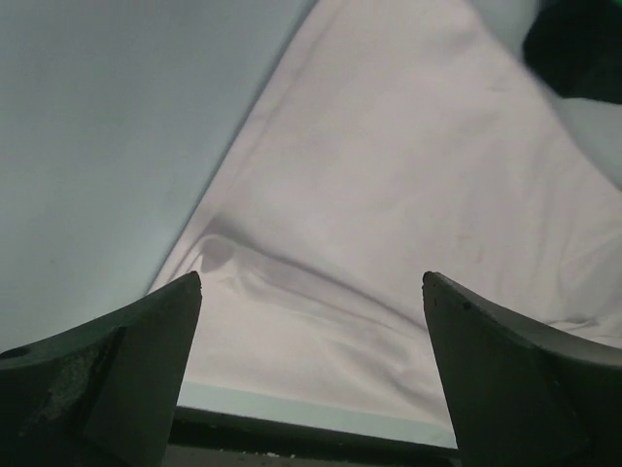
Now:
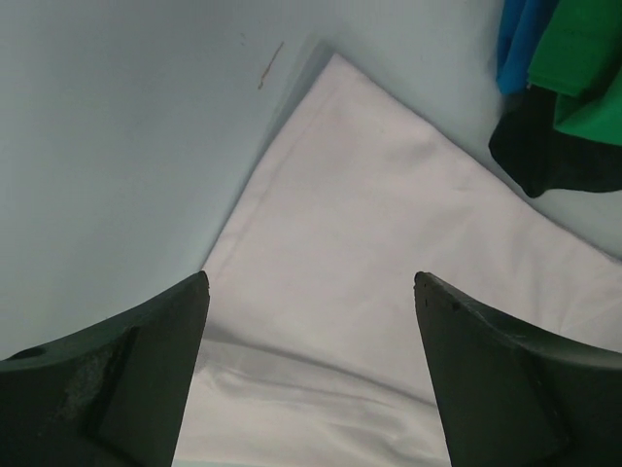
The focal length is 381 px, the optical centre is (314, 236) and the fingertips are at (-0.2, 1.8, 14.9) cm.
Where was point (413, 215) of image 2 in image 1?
[444, 116]
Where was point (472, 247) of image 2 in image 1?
[495, 159]
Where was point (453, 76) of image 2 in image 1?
out of view
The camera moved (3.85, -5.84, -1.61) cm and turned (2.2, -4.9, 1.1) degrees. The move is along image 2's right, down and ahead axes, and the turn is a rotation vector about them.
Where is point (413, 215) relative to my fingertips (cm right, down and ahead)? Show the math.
In image 1: (444, 116)
Lens distortion: small
Corrected for the turn = (444, 116) rotated by (-2.2, 4.9, -1.1) degrees = (478, 125)
Disparity in y = 125 - 215 = -90 px
Pixels from centre = 125 - 236 = -111 px
Depth = (focal length * move down - pixels from centre * move ahead) / disparity = (381 * (-5.84) - (-111) * (-1.61)) / (-90) = (-2225.04 - 178.71) / (-90) = -2403.75 / (-90) = 26.7 cm
Right of the camera = (x - centre x) * depth / focal length = (413 - 314) * 26.7 / 381 = 6.9 cm
Down from the camera = (y - centre y) * depth / focal length = (215 - 236) * 26.7 / 381 = -1.5 cm
Offset = (right, down, depth) - fingertips = (6.9, -1.5, 26.7) - (-0.2, 1.8, 14.9) = (7.1, -3.3, 11.8) cm
Between the fingers? no
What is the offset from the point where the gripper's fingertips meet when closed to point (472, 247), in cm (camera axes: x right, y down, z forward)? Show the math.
In image 1: (495, 159)
Lens distortion: small
Corrected for the turn = (495, 159) rotated by (-2.2, 4.9, -1.1) degrees = (534, 167)
Disparity in y = 167 - 247 = -80 px
Pixels from centre = 167 - 236 = -69 px
Depth = (focal length * move down - pixels from centre * move ahead) / disparity = (381 * (-5.84) - (-69) * (-1.61)) / (-80) = (-2225.04 - 111.09) / (-80) = -2336.13 / (-80) = 29.2 cm
Right of the camera = (x - centre x) * depth / focal length = (472 - 314) * 29.2 / 381 = 12.1 cm
Down from the camera = (y - centre y) * depth / focal length = (247 - 236) * 29.2 / 381 = 0.8 cm
Offset = (right, down, depth) - fingertips = (12.1, 0.8, 29.2) - (-0.2, 1.8, 14.9) = (12.3, -1.0, 14.3) cm
Between the fingers? no
